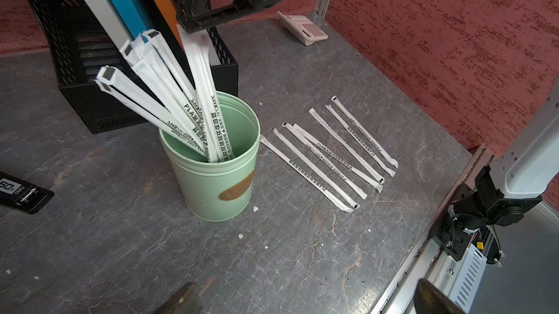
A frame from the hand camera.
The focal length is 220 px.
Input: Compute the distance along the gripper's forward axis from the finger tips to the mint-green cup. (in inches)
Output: 6.1
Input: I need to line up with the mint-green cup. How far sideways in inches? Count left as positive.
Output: +4.1
